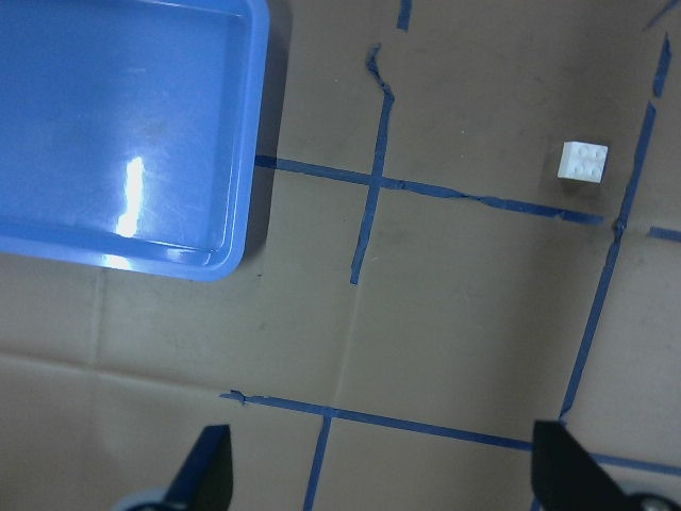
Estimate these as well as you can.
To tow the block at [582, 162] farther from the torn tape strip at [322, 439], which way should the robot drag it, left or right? right
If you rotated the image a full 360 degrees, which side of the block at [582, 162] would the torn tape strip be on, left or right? left
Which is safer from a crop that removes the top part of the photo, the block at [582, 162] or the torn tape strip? the torn tape strip
